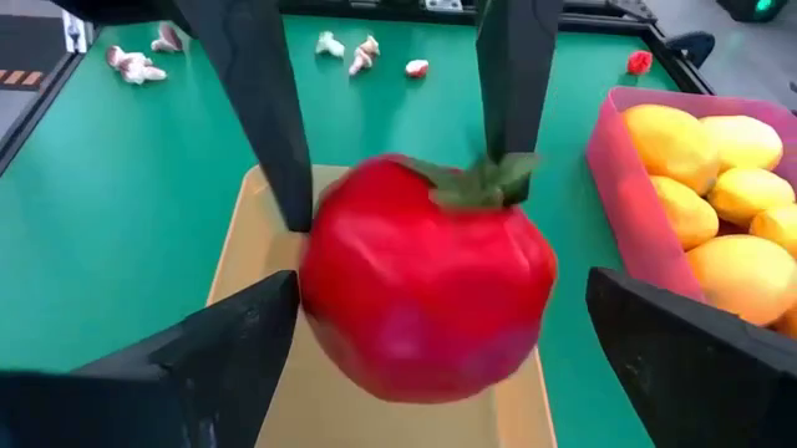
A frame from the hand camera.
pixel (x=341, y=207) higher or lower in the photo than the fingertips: higher
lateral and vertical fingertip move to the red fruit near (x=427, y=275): left 0.2 inches, then up 0.6 inches
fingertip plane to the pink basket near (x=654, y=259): 7.1 inches
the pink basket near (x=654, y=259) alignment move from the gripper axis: right 7.2 inches, then down 3.0 inches
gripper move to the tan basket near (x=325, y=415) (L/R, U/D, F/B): left 2.2 inches, then down 5.9 inches, then forward 4.0 inches
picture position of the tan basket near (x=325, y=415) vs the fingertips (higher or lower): lower
